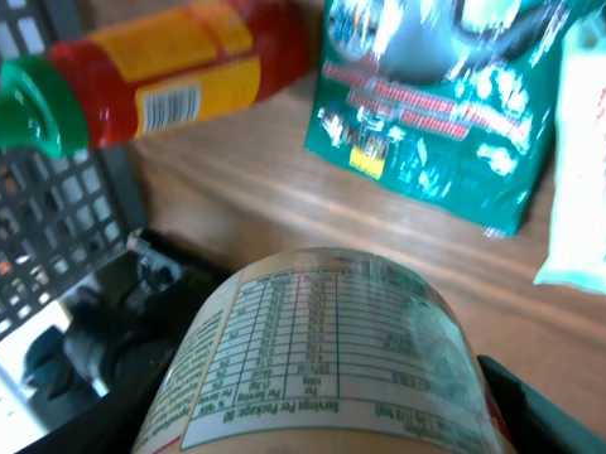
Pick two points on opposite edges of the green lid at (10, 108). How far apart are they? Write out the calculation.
Actual size ≈ 3.4 cm
Edge pixels: (9, 145), (12, 59)
Size in the image = √((12 - 9)² + (145 - 59)²) = 86 px
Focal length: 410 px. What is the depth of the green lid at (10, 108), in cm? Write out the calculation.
Depth = focal length × actual size / size in the image = 410 × 3.4 / 86 = 16.2 cm
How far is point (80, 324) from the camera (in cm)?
38.3
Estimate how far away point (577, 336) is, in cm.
23.5
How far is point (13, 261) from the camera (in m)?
0.391
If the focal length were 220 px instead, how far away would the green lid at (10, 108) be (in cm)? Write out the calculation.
Depth = focal length × actual size / size in the image = 220 × 3.4 / 86 = 8.7 cm
